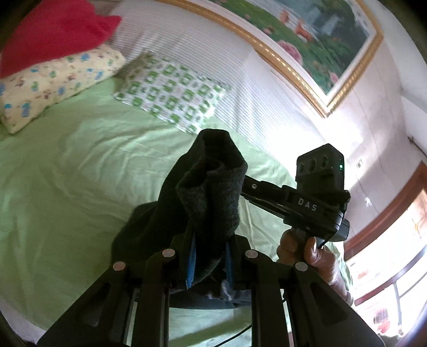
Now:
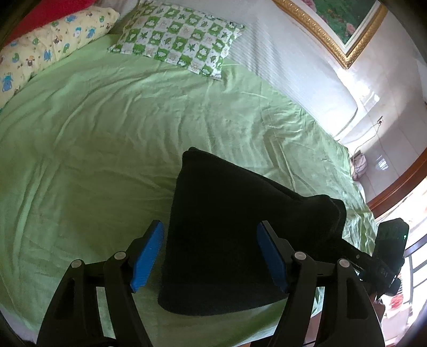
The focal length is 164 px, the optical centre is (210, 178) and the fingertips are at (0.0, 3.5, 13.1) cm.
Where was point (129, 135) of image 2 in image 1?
[125, 190]
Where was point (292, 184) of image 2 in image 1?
[250, 233]
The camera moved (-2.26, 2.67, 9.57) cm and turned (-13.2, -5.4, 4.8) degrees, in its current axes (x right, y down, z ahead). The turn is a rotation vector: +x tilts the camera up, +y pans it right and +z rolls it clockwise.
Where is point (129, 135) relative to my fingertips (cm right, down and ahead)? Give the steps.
Same point in image 1: (125, 190)
Lens distortion: too large to triangulate
Depth ≈ 20.7 cm
Right of the camera ≈ -11.4 cm
Down from the camera ≈ -6.0 cm
Offset = (right, down, depth) - fingertips = (-11.4, -6.0, 20.7) - (0.0, 3.5, 13.1) = (-11.4, -9.5, 7.6) cm
If I closed now, would that point be between the fingertips? no
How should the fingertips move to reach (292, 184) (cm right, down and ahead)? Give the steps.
Same point in image 1: (250, 233)
Lens distortion: too large to triangulate
Depth ≈ 32.0 cm
Right of the camera ≈ 17.5 cm
Down from the camera ≈ 1.3 cm
Offset = (right, down, depth) - fingertips = (17.5, 1.3, 32.0) - (0.0, 3.5, 13.1) = (17.5, -2.2, 18.9) cm
If I closed now, would that point be between the fingertips? no
